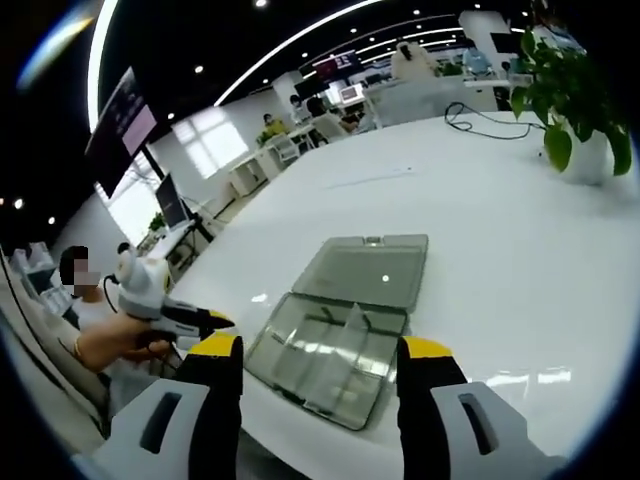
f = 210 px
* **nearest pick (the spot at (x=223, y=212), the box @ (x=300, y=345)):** box @ (x=300, y=345)
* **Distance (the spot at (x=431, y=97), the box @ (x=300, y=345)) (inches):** 44
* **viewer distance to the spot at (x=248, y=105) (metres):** 4.95
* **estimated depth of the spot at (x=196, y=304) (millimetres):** 469
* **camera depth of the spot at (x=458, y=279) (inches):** 8
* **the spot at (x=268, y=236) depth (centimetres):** 55
